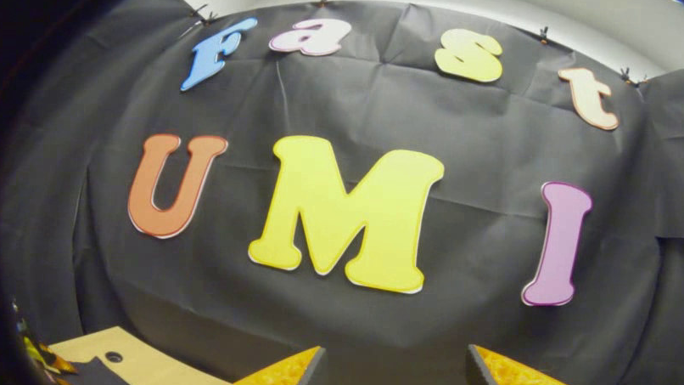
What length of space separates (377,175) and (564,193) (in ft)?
1.437

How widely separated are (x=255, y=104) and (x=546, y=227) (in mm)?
795

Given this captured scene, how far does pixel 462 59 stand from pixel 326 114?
16.95 inches

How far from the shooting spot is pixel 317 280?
0.525m

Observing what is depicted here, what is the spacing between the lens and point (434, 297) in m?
0.477

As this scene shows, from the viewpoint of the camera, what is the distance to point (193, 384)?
0.442 meters

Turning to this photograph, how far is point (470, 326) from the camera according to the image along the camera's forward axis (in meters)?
0.450

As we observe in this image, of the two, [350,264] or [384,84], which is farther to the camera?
[384,84]

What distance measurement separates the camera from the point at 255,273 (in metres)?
0.548

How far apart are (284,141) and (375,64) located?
35.1 centimetres

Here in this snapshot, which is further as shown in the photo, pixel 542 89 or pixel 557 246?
pixel 542 89

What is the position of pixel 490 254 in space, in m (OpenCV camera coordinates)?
(0.300, 0.136, 0.476)

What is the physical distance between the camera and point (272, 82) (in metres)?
0.701

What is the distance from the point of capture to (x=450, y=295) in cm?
47.1

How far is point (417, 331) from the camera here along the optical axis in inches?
18.41

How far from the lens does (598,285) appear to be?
41.2cm

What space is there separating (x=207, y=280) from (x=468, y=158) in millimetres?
680

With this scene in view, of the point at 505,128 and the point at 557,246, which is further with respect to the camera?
the point at 505,128

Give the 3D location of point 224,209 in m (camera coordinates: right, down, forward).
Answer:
(-0.279, 0.033, 0.601)

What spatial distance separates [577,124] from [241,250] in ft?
3.095

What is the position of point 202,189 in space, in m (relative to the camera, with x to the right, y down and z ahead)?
(-0.357, -0.025, 0.630)
